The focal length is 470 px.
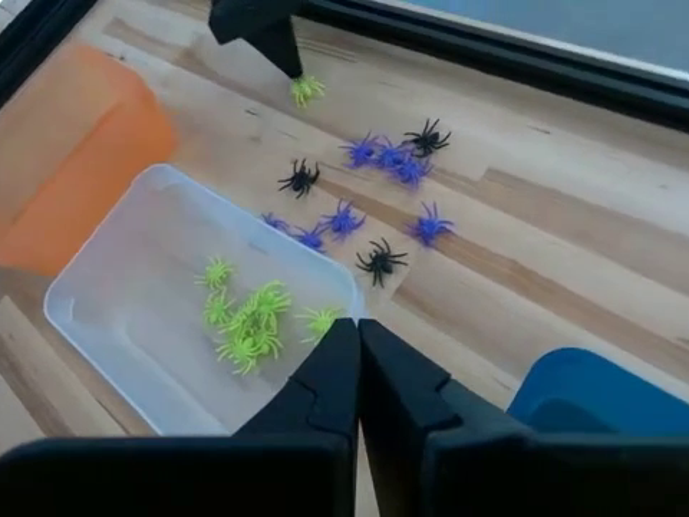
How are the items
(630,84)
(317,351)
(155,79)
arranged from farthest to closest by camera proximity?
(155,79) → (630,84) → (317,351)

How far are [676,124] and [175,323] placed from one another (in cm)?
35.5

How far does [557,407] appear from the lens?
0.249 m

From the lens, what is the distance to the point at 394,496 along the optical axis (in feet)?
0.246

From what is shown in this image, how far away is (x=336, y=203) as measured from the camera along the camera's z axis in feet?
1.118

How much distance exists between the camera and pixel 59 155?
44.0 cm

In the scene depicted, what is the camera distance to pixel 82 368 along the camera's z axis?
0.342 meters

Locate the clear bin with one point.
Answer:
(79, 310)

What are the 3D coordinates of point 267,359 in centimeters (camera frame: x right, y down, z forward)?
(-5.1, 6.7, 30.6)

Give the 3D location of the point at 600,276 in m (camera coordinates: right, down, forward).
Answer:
(0.146, 0.010, 0.275)

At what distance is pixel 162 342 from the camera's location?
0.332m

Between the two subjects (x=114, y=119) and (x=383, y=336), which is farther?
(x=114, y=119)

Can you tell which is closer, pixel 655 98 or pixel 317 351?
pixel 317 351

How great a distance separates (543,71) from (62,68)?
1.321 feet

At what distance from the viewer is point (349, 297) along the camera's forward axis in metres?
0.304

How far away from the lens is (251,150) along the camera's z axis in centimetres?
38.3

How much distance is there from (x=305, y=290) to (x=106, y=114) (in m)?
0.295

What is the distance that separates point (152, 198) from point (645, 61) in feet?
1.125
